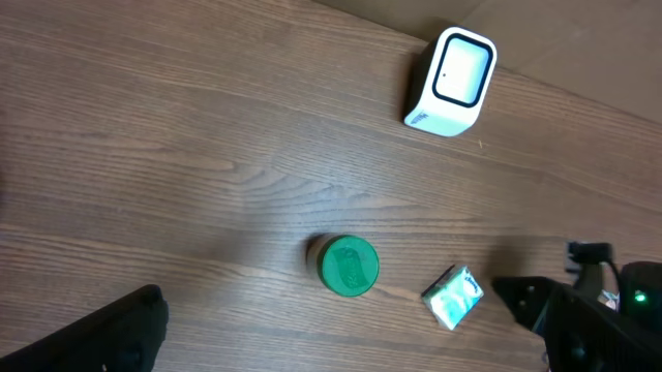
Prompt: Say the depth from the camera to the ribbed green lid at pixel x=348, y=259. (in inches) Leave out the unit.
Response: 14.4

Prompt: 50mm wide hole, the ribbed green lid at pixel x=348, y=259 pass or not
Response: no

